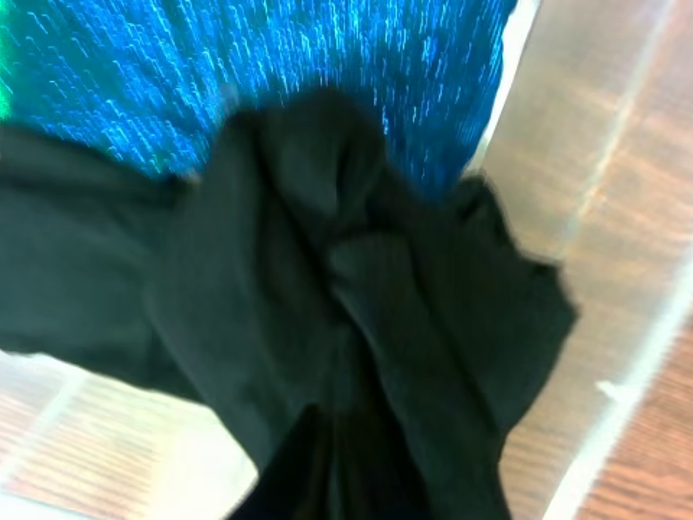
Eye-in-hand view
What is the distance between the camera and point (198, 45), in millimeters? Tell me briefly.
From where the picture was taken, point (198, 45) is about 198 millimeters away.
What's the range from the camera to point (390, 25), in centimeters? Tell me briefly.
Point (390, 25) lies at roughly 19.4 centimeters from the camera.
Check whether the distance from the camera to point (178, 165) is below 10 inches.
yes
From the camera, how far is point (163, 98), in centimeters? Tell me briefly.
Point (163, 98) lies at roughly 20.4 centimeters from the camera.
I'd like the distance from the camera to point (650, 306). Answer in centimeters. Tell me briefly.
The estimated depth of point (650, 306) from the camera is 24.3 centimeters.
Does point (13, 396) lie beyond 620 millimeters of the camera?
no
